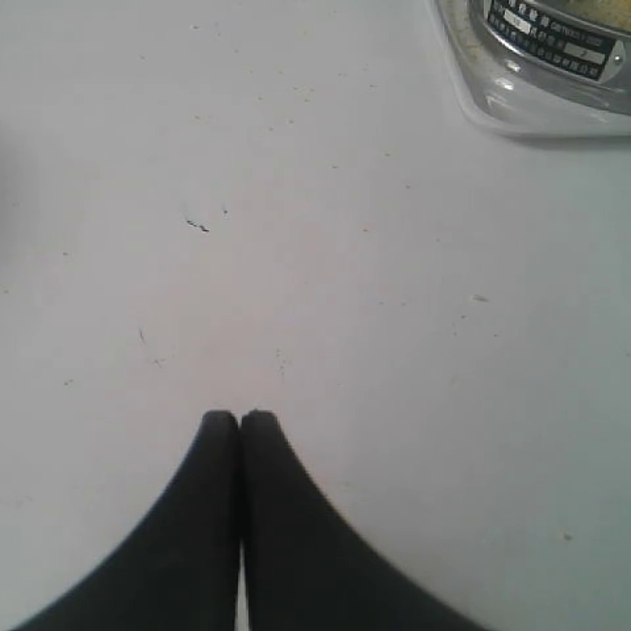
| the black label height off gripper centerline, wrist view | 6.9 cm up |
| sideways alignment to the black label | 17.8 cm right |
